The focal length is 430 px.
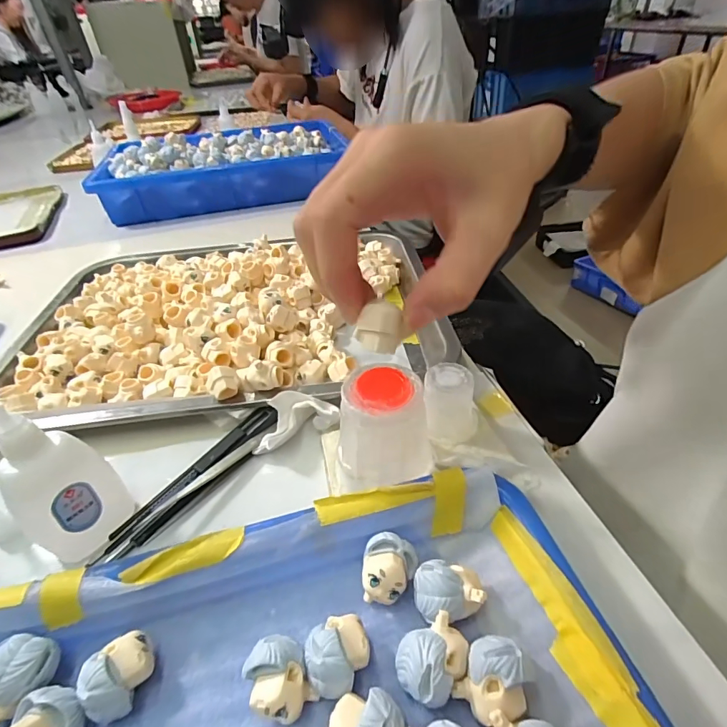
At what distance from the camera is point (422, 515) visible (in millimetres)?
205

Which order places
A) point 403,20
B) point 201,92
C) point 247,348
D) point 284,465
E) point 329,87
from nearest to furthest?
point 284,465, point 247,348, point 403,20, point 329,87, point 201,92

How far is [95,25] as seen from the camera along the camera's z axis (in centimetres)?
151.0

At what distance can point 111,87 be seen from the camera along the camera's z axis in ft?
4.270

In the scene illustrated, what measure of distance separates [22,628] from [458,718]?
17.8 centimetres

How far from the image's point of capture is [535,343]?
0.539 m

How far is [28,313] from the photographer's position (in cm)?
43.2

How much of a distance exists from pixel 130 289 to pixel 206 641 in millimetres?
336

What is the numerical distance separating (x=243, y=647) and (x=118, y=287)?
1.175ft

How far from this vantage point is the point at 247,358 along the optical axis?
0.297 m

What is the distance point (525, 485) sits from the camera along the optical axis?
209mm

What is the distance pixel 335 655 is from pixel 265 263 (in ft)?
1.047

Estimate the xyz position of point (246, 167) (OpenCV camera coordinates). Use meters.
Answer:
(-0.161, -0.270, 0.585)

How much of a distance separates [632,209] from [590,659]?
28.7cm

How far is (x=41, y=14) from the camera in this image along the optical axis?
3.926 feet

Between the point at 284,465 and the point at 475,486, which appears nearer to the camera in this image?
the point at 475,486

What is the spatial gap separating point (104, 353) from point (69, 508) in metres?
0.165

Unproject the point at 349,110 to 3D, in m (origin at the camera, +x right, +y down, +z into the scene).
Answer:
(-0.035, -0.640, 1.077)

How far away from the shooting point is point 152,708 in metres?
0.167

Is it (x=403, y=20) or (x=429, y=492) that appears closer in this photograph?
(x=429, y=492)

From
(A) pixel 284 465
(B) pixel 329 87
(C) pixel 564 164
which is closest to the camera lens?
(C) pixel 564 164

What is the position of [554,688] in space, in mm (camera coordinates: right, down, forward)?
(71, 120, 157)

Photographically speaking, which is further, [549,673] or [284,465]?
[284,465]
